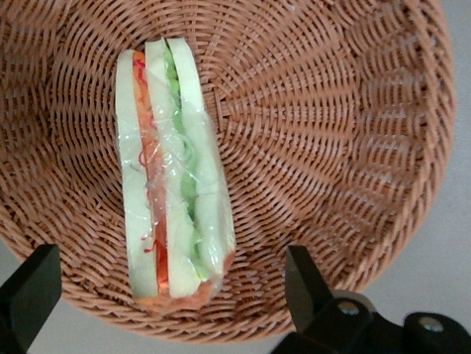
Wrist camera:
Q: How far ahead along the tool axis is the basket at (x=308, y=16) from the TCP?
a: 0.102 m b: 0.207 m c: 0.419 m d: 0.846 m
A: a
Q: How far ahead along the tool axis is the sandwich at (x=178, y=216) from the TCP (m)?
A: 0.020 m
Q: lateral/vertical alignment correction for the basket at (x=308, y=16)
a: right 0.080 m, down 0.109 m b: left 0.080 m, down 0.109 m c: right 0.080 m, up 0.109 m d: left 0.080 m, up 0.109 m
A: c
